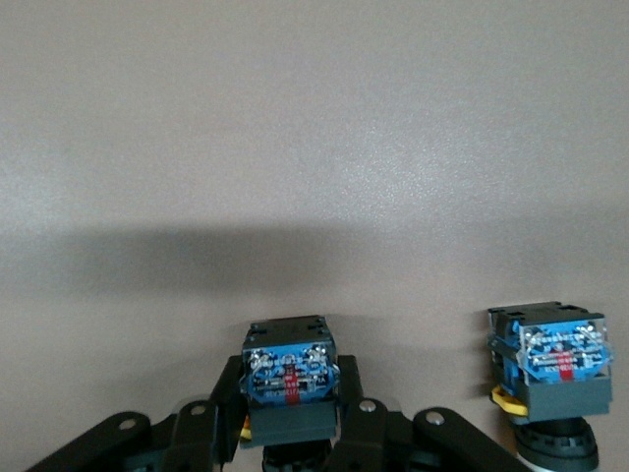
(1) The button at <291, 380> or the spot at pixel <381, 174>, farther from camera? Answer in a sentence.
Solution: The spot at pixel <381, 174> is the more distant one.
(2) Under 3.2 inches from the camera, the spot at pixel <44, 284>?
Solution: No
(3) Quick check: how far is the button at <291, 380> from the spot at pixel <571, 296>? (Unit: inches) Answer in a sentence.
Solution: My estimate is 5.0 inches.
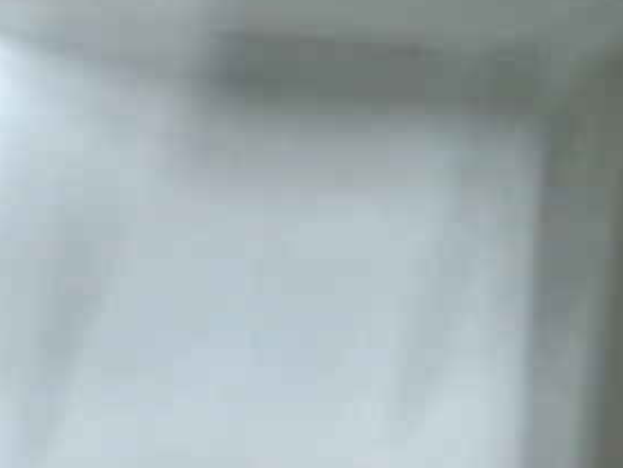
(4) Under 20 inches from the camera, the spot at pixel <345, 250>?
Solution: Yes
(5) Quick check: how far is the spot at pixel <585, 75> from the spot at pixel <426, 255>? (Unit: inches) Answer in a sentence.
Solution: My estimate is 2.5 inches.
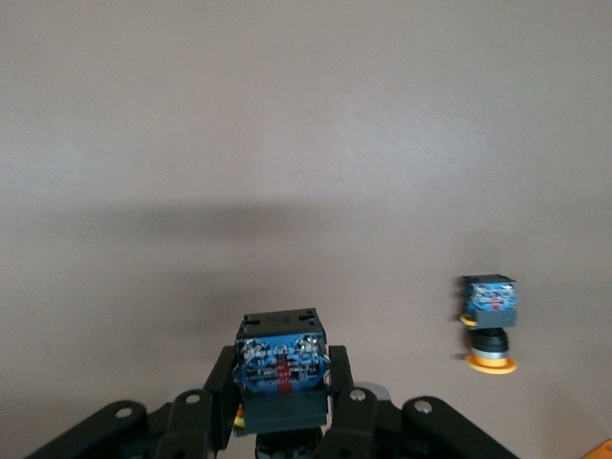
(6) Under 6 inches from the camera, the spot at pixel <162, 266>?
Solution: No
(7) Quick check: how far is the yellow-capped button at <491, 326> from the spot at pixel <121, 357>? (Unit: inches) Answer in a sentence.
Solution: My estimate is 12.8 inches.
